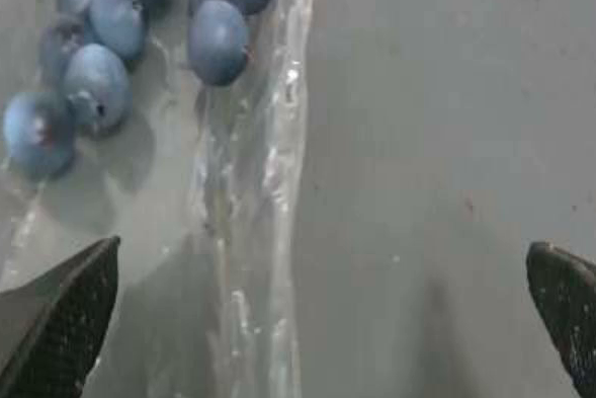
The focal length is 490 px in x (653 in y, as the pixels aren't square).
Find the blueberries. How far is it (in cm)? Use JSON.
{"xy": [137, 7], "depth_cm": 16.7}
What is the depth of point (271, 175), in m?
0.164
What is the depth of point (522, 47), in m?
0.216
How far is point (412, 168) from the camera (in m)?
0.174
